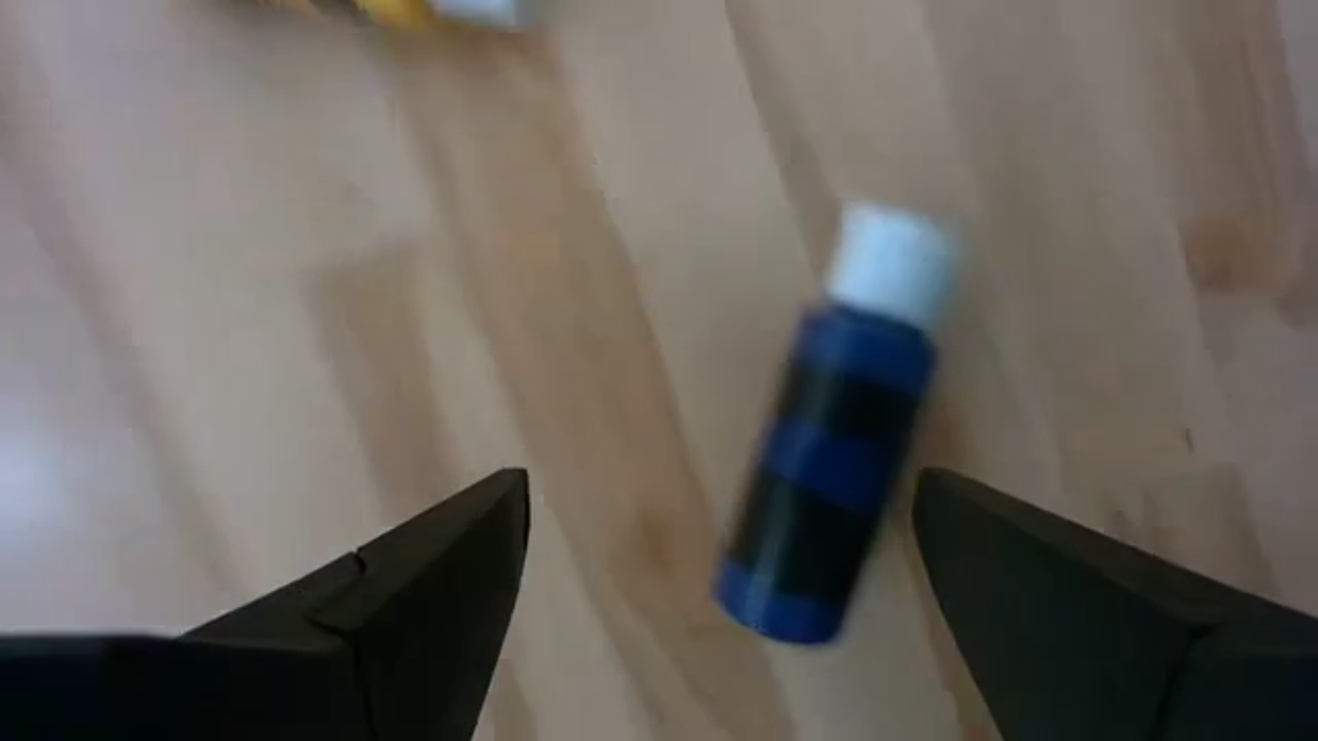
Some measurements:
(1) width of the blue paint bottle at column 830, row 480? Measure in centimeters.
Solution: roughly 3.1 cm
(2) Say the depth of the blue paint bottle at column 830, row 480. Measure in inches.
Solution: roughly 5.8 in
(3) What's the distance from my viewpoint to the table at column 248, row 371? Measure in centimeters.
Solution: roughly 18.5 cm
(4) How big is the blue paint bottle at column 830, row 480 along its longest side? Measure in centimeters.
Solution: roughly 10.0 cm
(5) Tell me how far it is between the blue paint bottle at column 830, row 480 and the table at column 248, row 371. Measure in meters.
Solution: roughly 0.160 m
